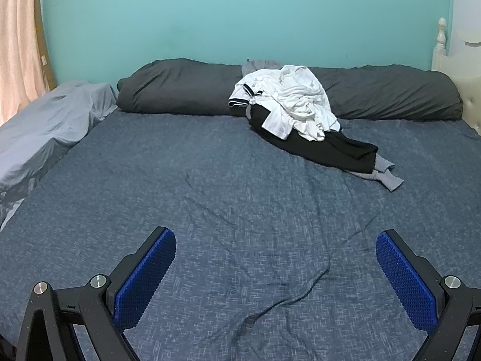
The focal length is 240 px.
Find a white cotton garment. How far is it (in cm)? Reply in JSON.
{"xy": [295, 98], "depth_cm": 88.6}
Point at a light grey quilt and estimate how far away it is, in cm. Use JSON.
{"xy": [275, 299], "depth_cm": 38.7}
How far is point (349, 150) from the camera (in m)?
0.79
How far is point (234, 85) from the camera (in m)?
0.99
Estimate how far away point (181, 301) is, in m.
0.36
